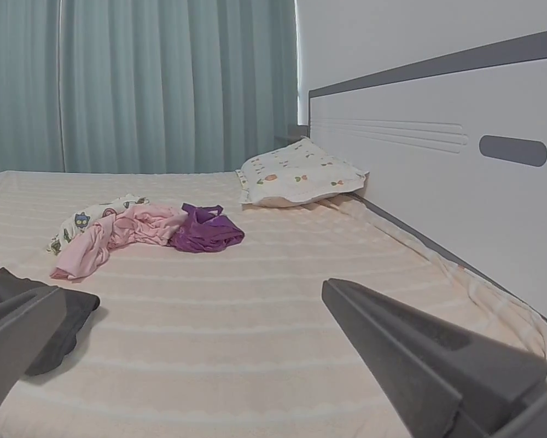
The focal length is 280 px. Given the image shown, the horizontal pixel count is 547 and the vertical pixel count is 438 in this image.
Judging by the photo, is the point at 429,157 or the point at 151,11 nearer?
the point at 429,157

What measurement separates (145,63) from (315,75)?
3.631 feet

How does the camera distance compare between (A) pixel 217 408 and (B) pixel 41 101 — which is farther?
(B) pixel 41 101

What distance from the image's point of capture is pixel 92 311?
0.426 m

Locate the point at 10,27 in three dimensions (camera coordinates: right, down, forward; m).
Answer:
(-1.908, -1.368, 1.172)

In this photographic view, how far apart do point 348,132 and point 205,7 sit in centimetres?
129.0

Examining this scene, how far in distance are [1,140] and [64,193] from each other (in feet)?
4.321

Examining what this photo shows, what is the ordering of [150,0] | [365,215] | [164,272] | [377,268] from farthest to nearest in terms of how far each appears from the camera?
[150,0] → [365,215] → [377,268] → [164,272]

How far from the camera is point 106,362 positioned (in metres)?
0.339

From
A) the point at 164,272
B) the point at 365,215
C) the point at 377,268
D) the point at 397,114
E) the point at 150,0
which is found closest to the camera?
the point at 164,272

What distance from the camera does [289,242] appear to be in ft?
2.512

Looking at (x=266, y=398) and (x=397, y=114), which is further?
(x=397, y=114)

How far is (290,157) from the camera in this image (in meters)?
1.350

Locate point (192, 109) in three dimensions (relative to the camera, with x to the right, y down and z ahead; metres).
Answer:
(-0.515, -0.709, 1.722)

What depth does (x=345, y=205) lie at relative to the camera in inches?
40.02

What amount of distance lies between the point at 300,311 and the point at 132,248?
1.392 feet

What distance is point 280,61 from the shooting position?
68.56 inches

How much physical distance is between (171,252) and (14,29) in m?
2.225

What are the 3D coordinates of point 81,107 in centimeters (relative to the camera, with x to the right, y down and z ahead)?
(-130.1, -73.3, 154.8)

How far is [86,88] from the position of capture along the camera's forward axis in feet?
4.951

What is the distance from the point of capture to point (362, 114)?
101.9cm

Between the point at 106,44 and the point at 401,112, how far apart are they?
1.817 m

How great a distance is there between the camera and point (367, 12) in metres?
0.860
